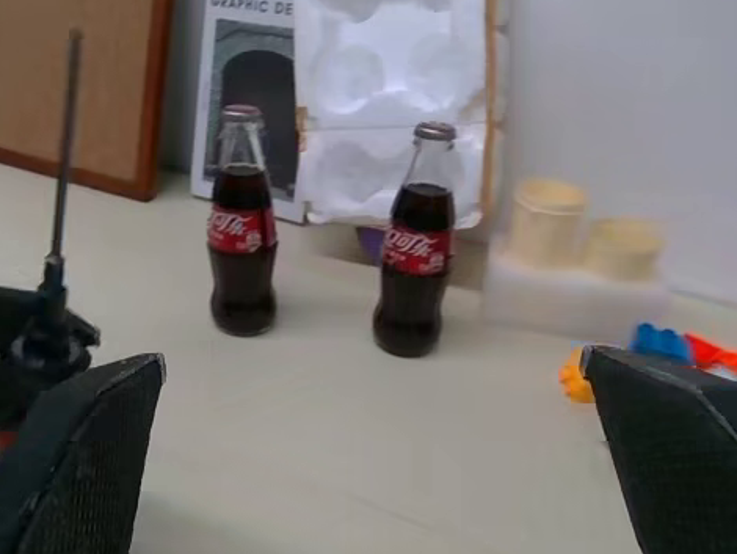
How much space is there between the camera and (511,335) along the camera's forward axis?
1.833ft

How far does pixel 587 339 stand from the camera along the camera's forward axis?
22.08 inches

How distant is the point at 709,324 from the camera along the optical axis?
0.61 metres

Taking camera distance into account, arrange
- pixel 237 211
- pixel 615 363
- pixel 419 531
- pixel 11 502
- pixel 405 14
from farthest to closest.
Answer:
pixel 405 14, pixel 237 211, pixel 419 531, pixel 615 363, pixel 11 502

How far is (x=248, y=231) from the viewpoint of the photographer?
0.48 metres

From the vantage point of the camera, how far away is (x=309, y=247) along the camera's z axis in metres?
0.66

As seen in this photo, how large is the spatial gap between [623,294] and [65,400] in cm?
53.9

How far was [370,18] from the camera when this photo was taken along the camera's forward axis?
0.61 metres

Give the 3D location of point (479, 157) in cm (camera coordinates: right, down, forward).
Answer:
(10.0, -10.7, 57.4)

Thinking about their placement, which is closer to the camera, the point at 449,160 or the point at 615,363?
the point at 615,363

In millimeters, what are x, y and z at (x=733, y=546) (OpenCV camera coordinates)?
(40, 30, 68)

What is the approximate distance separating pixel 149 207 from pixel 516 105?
427 millimetres

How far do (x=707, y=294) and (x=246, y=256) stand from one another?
47.1cm

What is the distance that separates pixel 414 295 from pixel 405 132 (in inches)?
7.27

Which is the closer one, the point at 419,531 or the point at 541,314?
the point at 419,531

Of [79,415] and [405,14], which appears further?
[405,14]

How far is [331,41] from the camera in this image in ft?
2.03

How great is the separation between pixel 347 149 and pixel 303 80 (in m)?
0.09

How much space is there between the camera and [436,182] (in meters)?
0.48

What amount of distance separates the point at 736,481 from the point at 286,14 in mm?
702

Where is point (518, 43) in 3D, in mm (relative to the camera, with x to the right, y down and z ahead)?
(146, -228, 627)

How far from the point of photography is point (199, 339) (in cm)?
49.6

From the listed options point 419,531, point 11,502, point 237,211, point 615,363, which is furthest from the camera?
point 237,211
